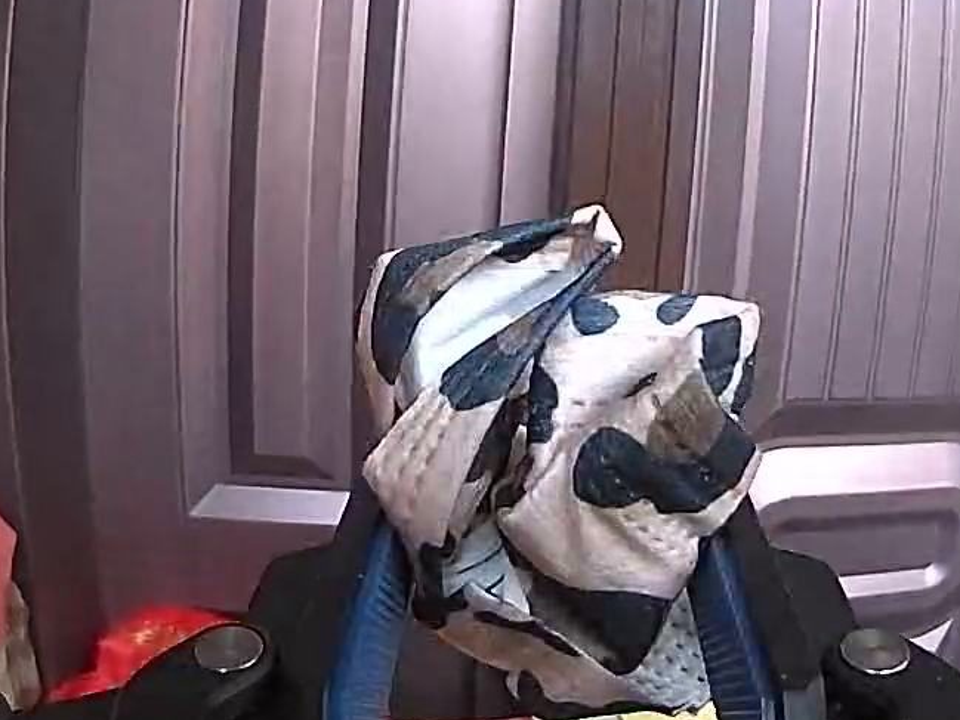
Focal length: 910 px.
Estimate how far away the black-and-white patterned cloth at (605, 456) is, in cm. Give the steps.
Actual size ≈ 4.4 cm
Endpoints: (370, 454), (753, 458)
Apparent size = √((753 - 370)² + (458 - 454)²) = 383 px
Distance from the camera = focal length · actual size / apparent size = 910 · 4.4 / 383 = 10.5 cm
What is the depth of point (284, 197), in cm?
89.9
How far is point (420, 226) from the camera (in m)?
0.918
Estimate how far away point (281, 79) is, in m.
0.881
